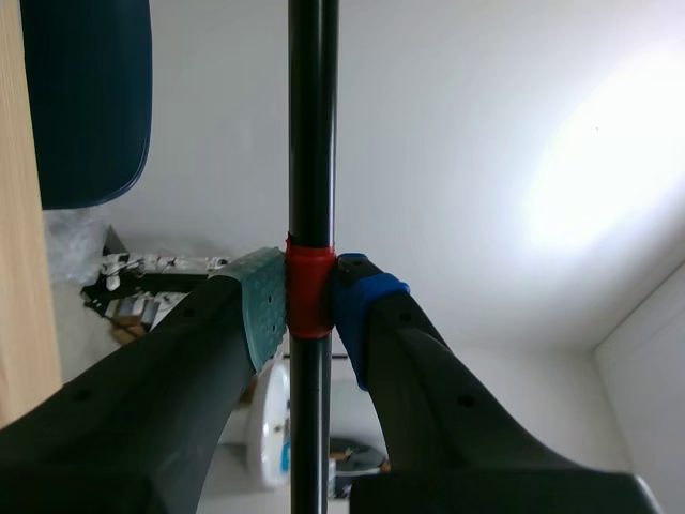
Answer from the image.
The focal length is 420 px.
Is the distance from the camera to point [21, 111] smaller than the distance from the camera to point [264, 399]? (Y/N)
Y
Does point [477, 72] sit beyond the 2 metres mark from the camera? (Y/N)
N
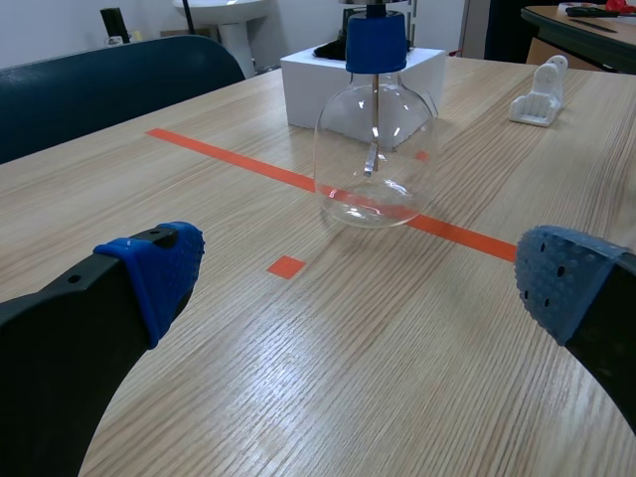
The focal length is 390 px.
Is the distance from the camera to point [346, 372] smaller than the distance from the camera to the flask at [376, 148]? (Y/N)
Y
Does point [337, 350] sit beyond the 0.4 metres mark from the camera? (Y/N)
N
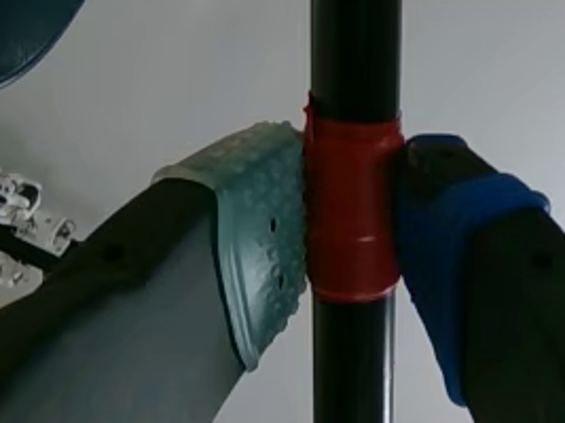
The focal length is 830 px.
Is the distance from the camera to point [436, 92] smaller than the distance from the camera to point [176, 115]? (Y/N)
Y
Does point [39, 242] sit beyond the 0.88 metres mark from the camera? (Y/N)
Y
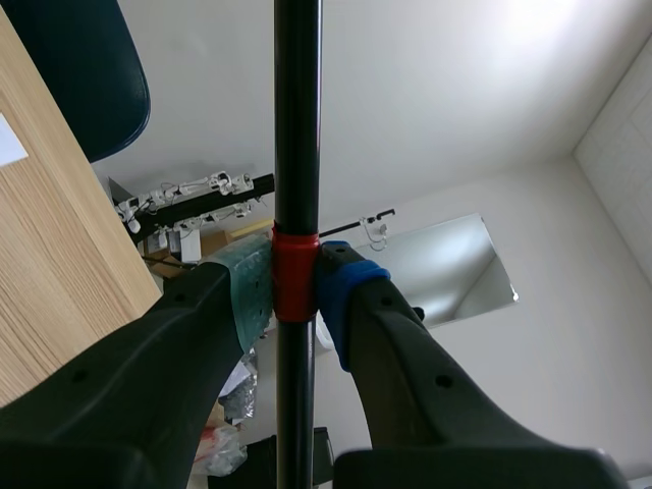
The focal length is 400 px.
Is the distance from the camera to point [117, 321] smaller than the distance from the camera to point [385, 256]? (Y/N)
Y
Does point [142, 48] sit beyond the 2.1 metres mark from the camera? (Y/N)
N
